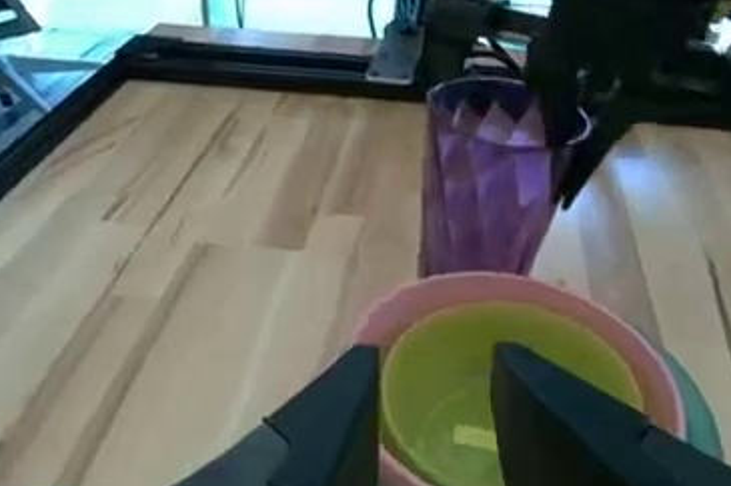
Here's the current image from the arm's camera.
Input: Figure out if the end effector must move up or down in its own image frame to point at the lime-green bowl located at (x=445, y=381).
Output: down
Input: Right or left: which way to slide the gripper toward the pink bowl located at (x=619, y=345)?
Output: right
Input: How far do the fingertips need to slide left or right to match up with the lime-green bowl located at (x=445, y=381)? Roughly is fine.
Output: right 0.03 m
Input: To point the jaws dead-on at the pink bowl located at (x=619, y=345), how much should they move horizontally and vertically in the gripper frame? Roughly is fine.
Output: right 0.11 m / down 0.09 m
